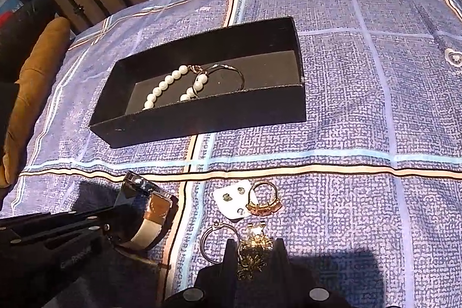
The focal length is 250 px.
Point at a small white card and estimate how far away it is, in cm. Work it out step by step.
Location: (232, 198)
Endpoints: (230, 184), (241, 218)
Size in pixels = sqrt((241 - 230)^2 + (218 - 184)^2) = 36 px
Actual size: about 2.6 cm
Distance from the camera = focal length * actual size / size in pixels = 250 * 2.6 / 36 = 18.1 cm
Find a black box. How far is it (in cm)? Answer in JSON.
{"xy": [264, 49], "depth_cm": 23.1}
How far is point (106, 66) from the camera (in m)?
0.31
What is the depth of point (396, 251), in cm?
13.3
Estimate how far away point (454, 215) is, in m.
0.13
